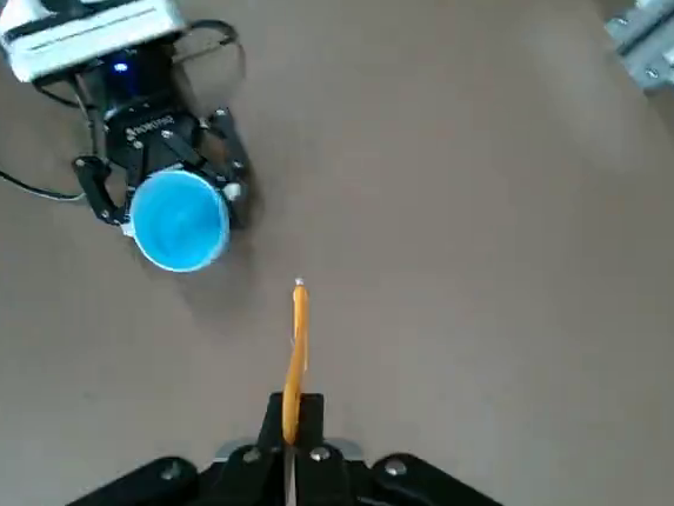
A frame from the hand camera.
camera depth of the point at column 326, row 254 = 43.5cm
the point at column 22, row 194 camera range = 43.8cm
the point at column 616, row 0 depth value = 45.4cm
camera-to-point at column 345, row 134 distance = 44.4cm
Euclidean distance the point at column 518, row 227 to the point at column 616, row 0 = 24.8cm
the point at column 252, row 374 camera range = 42.7cm
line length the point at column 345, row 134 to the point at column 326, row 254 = 11.8cm
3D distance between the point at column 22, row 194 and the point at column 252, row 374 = 28.8cm
